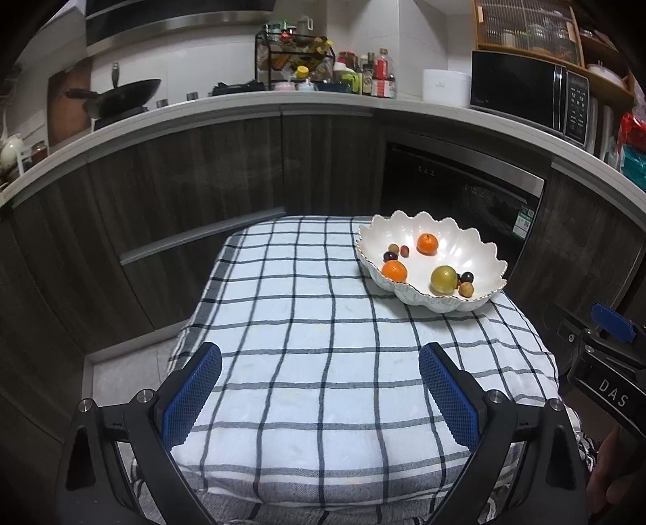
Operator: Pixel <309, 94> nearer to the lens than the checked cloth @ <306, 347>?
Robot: No
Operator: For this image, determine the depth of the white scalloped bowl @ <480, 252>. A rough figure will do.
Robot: 0.42 metres
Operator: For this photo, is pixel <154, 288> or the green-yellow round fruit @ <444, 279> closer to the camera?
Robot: The green-yellow round fruit @ <444, 279>
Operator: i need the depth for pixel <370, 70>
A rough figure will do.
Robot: 0.77 metres
